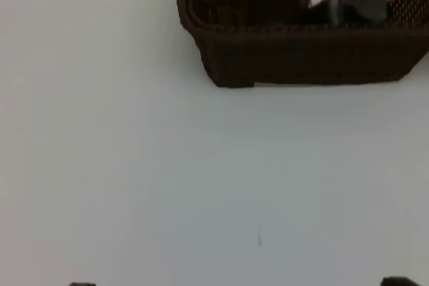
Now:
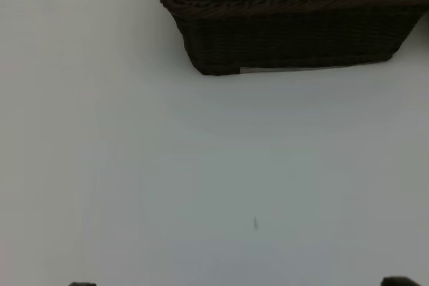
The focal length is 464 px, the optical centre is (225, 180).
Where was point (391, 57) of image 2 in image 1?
[402, 77]
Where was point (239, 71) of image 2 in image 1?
[252, 85]
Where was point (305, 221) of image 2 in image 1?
[307, 244]
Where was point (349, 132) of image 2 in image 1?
[355, 154]
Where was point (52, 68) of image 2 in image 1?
[72, 73]
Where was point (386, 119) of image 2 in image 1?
[392, 142]
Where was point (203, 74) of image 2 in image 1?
[217, 85]
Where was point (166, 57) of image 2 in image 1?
[183, 66]
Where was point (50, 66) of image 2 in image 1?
[70, 71]
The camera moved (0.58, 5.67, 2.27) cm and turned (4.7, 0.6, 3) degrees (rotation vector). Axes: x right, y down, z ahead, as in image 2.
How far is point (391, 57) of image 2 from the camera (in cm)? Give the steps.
In image 1: (402, 77)
Lens distortion: small
Corrected for the turn = (402, 77) rotated by (-4.7, -0.6, -3) degrees = (389, 108)
Disparity in y = 108 - 57 = 51 px
Pixels from centre = 108 - 180 = -72 px
Depth = (focal length × move down - pixels from centre × move ahead) / disparity = (464 × 5.67 - (-72) × 2.27) / 51 = (2630.88 - (-163.44)) / 51 = 2794.32 / 51 = 54.8 cm
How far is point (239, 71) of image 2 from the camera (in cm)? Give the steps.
In image 1: (252, 85)
Lens distortion: small
Corrected for the turn = (252, 85) rotated by (-4.7, -0.6, -3) degrees = (243, 123)
Disparity in y = 123 - 71 = 52 px
Pixels from centre = 123 - 180 = -57 px
Depth = (focal length × move down - pixels from centre × move ahead) / disparity = (464 × 5.67 - (-57) × 2.27) / 52 = (2630.88 - (-129.39)) / 52 = 2760.27 / 52 = 53.1 cm
